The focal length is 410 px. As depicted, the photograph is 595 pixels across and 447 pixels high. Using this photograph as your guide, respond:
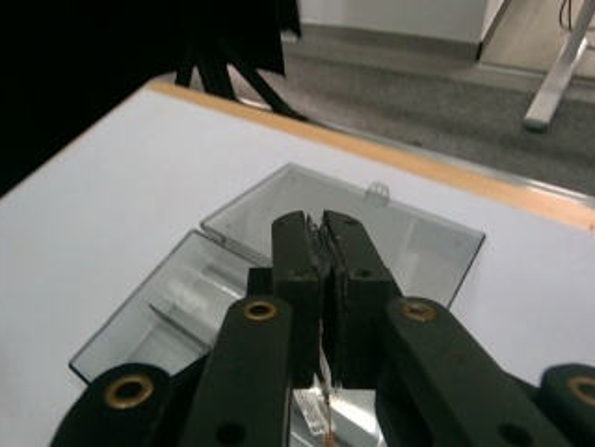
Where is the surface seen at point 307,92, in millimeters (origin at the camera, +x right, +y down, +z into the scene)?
(39, -525, 1620)

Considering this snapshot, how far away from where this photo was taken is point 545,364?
25.5cm

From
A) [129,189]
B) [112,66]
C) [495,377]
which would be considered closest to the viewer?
[495,377]

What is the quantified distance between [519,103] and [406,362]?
5.226 feet

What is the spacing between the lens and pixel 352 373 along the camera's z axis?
0.08 meters

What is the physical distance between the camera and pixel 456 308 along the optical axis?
0.28 meters

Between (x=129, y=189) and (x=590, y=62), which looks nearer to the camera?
(x=129, y=189)

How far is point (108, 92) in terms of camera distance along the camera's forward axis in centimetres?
113.1

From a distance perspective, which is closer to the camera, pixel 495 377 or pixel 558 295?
pixel 495 377

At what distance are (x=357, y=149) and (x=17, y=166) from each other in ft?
2.91

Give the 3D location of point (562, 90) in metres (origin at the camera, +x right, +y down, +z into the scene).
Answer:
(0.867, -0.437, 1.354)

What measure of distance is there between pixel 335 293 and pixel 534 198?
323mm

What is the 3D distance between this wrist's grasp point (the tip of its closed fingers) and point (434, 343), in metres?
0.05

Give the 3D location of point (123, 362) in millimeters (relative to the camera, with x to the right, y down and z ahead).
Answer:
(-127, 101, 287)

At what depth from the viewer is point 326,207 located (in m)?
0.36

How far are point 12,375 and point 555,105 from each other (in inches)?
60.31

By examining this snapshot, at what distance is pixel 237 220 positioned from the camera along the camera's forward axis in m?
0.34

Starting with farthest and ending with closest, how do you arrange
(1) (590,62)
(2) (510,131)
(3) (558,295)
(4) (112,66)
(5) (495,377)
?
(1) (590,62) > (2) (510,131) > (4) (112,66) > (3) (558,295) > (5) (495,377)

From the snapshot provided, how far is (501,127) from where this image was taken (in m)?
1.34

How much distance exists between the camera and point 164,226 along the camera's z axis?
0.37 metres

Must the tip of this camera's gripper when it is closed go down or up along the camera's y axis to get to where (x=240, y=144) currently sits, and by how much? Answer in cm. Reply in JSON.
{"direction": "up", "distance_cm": 9.1}

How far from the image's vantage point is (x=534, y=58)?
5.008ft

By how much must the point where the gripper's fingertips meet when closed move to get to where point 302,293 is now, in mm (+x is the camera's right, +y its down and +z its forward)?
(-3, 7, -34)

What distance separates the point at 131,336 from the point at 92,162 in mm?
249

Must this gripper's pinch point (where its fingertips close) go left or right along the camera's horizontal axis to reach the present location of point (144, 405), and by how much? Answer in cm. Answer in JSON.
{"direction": "left", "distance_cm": 2.4}

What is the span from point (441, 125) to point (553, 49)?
1.929 feet

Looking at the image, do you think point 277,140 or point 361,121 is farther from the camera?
point 361,121
